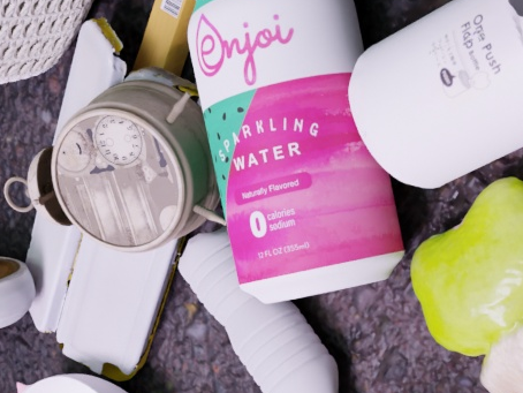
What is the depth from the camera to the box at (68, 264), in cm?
66.0
